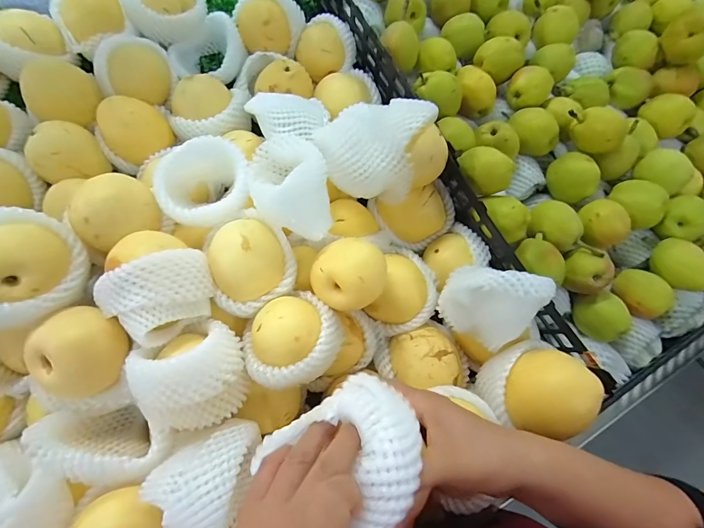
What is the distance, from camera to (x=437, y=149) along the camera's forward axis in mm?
410

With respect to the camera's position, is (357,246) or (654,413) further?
(654,413)

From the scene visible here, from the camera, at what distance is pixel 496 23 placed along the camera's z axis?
56.0cm

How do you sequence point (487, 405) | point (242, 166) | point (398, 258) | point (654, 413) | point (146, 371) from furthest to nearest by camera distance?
point (654, 413), point (398, 258), point (242, 166), point (487, 405), point (146, 371)

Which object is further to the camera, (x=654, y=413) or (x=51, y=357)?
(x=654, y=413)

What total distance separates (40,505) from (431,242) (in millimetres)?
454

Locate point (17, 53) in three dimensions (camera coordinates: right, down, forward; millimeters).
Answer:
(-416, -262, 455)

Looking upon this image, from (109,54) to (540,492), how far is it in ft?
2.139

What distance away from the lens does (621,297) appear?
48.4 cm

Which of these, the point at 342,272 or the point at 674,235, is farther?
the point at 674,235

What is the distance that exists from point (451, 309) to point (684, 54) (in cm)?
54.9

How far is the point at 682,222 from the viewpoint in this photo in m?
0.483

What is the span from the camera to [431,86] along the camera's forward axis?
0.478 m

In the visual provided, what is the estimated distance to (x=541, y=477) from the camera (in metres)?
0.233

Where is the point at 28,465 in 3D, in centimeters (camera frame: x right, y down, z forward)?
(-25.7, 16.0, 29.1)

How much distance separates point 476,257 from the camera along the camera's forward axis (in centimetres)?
44.9

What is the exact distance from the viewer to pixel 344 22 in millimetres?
543

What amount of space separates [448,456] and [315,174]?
277mm

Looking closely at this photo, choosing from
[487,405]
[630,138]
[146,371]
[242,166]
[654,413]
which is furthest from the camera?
[654,413]

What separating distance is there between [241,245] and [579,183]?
446 millimetres

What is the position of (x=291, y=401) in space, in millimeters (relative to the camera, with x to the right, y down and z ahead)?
(-66, 151, 403)

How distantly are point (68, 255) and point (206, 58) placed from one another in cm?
37.7

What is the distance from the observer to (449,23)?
54.6 cm
